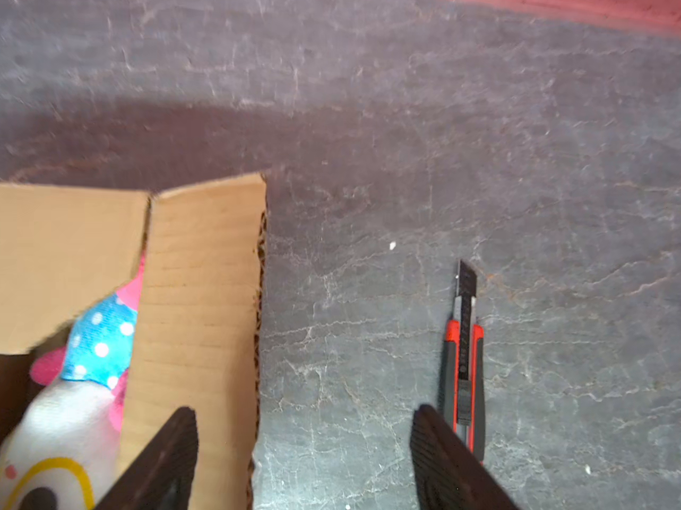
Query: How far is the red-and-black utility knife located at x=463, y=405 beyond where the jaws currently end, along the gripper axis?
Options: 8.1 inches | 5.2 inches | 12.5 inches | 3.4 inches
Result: 5.2 inches
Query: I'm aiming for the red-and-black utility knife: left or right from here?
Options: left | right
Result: right
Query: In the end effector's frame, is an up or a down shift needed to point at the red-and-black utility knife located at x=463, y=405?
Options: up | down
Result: down
